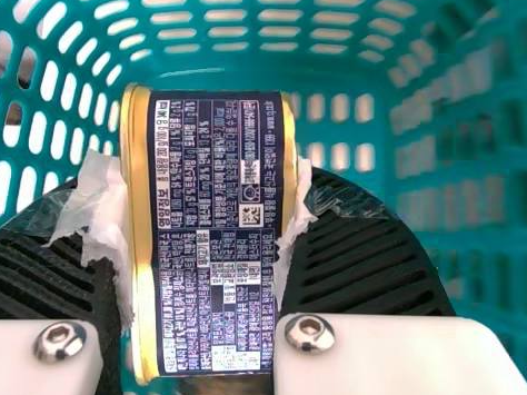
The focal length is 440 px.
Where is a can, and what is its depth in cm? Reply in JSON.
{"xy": [209, 158], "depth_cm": 11.2}
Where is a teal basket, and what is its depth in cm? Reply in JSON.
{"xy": [426, 38], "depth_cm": 25.0}
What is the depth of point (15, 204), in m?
0.212
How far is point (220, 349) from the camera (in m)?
0.122
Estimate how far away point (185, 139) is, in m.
0.112
